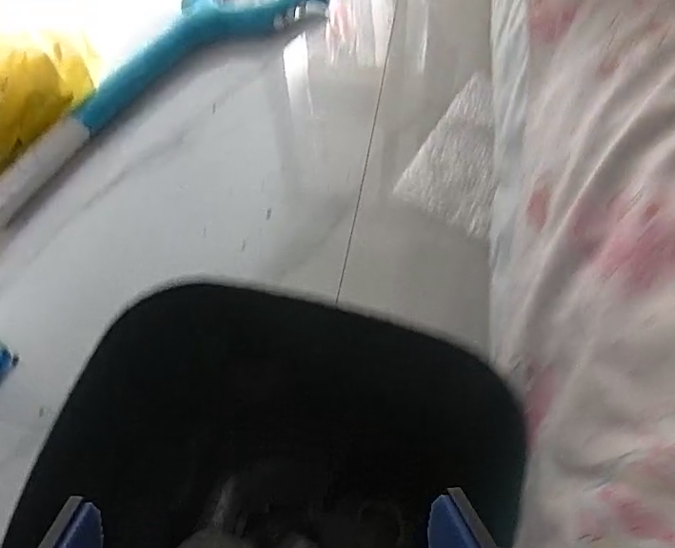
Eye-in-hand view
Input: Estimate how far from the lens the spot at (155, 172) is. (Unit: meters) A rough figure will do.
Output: 0.73
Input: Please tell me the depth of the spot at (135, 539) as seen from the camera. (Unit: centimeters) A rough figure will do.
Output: 37
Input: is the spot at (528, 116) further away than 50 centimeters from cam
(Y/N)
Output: N
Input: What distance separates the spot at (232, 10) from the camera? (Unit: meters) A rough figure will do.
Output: 0.87
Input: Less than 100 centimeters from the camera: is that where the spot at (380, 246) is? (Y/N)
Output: Y
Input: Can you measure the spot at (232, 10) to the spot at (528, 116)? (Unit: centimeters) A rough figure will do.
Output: 70
